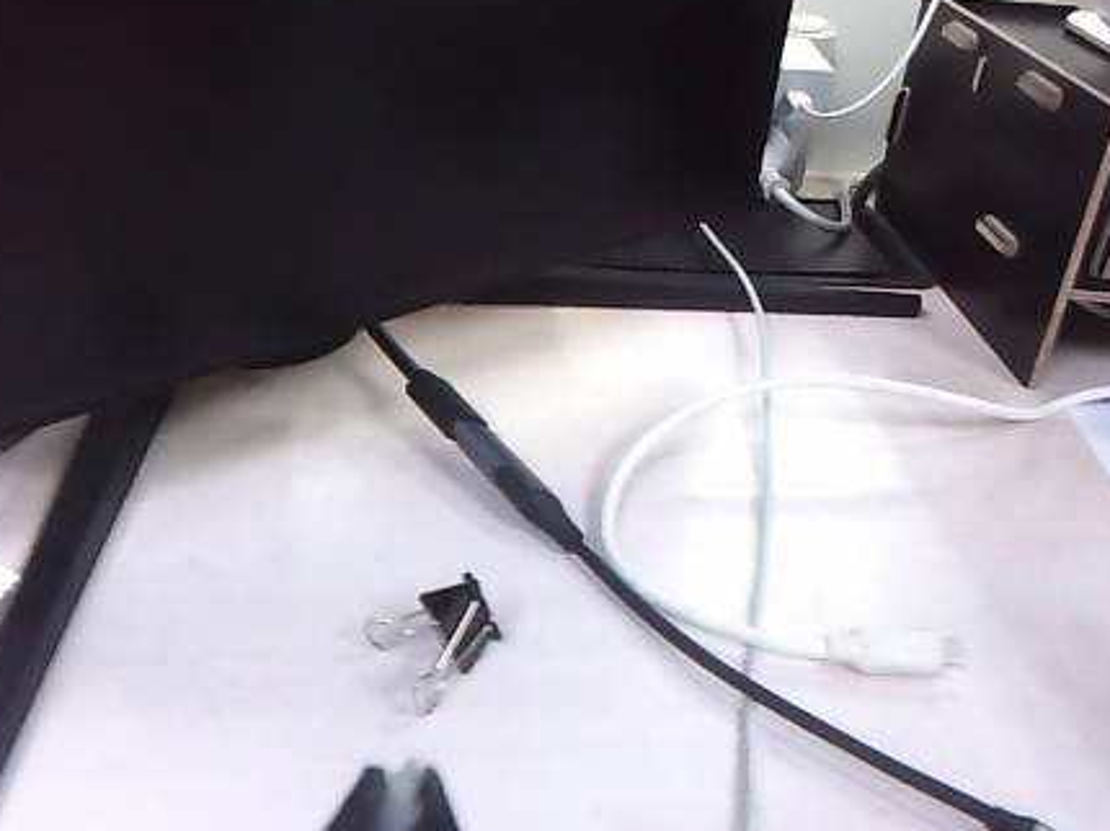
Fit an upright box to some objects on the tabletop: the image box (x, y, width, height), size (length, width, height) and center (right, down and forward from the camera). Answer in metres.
black binder clip: [364, 573, 137, 142]; [0.034, 0.028, 0.024]; [-0.038, 0.057, 0.328] m

